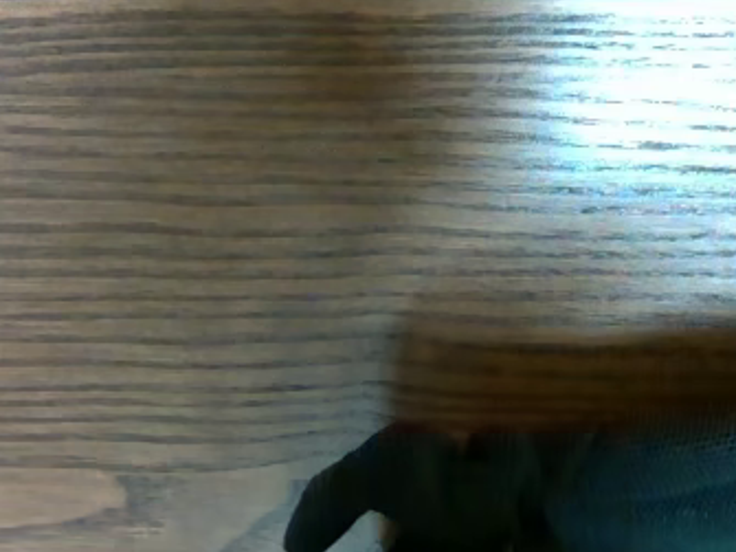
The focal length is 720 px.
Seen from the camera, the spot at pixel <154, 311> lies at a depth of 5.7 inches.
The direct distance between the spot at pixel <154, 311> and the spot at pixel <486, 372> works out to 2.6 inches.
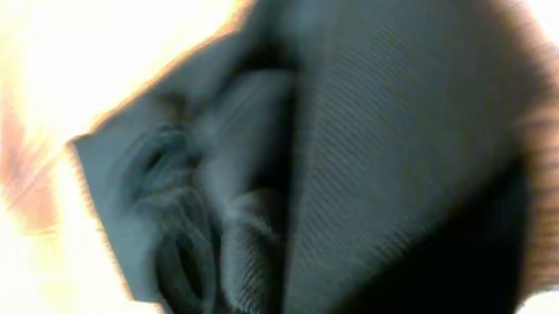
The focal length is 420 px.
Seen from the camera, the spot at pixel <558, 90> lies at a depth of 6.2 inches.
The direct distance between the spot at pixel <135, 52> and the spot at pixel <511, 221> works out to 10.4 inches.
